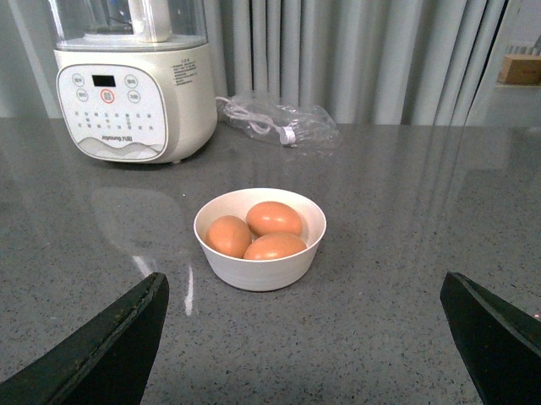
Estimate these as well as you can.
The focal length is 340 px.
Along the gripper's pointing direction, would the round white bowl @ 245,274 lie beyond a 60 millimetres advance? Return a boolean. True
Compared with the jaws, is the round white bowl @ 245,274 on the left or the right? left
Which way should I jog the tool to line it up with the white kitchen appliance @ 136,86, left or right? left
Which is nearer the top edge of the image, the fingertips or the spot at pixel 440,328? The fingertips
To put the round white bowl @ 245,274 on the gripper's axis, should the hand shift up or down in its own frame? down
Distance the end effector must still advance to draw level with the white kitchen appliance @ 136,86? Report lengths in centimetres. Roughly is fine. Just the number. 37
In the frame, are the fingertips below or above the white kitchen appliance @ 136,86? Below
